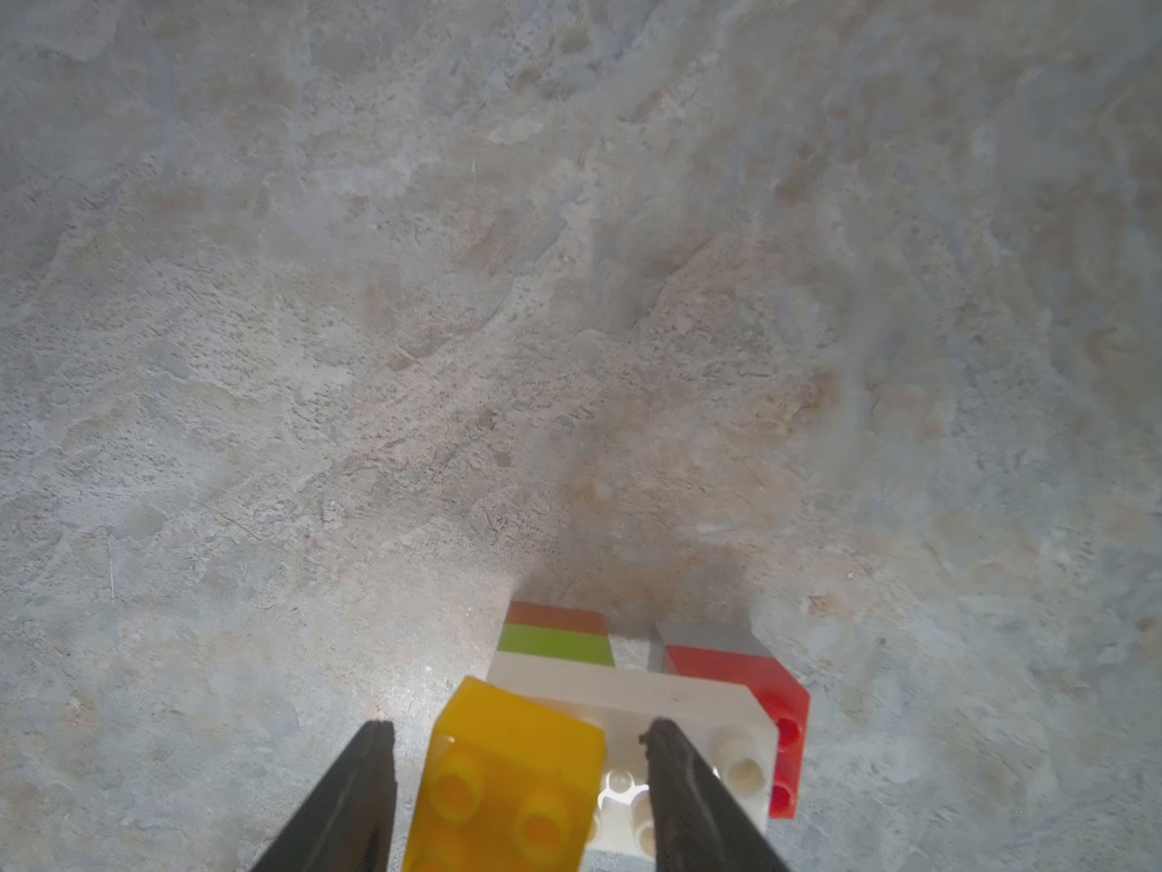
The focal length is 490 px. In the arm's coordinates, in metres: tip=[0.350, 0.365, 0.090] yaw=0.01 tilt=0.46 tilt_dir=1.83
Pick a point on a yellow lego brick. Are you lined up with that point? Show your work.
Yellow lego brick: at (486, 788)
Spot straight below the gripper: (519, 741)
Gap right in the image ≈ -0.002 m
Gap up in the image ≈ 0.006 m (as if seen from straight overhead; perspective puts the point's pixel below the landing spot)
Image right, in the arm's axes = (cos(yaw), sin(yaw)) = (cos(0.01), sin(0.01)) = (1.000, 0.010)
Image up, in the arm's axes = (-sin(yaw), cos(yaw)) = (-0.010, 1.000)
Move = gap right × image right + gap up × image up = -0.002 × (1.000, 0.010) + 0.006 × (-0.010, 1.000) = (-0.002, 0.006) m
Target = tip + move = (0.350, 0.365) + (-0.002, 0.006) = (0.348, 0.371) m
Length of the move = √((-0.002)² + 0.006²) = 0.006 m
Lined up (within 0.02 m)? 0.006 < 0.02, so yes
